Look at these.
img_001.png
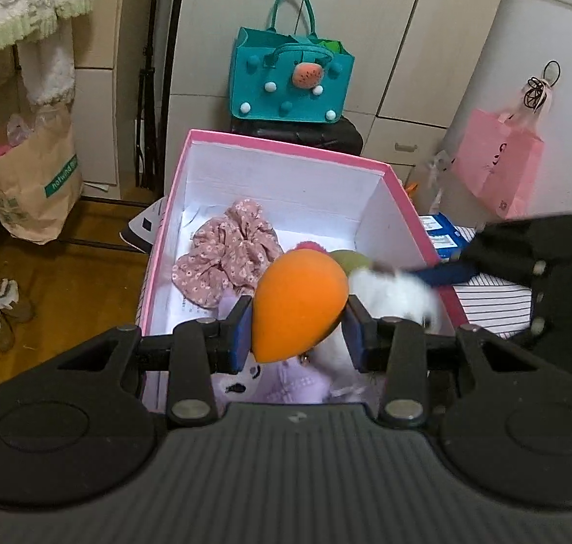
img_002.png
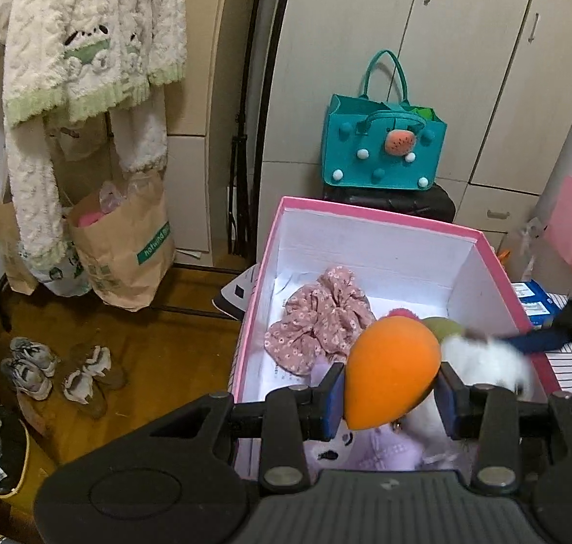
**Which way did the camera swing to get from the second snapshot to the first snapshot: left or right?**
right

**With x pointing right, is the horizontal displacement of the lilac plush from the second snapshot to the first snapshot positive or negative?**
negative

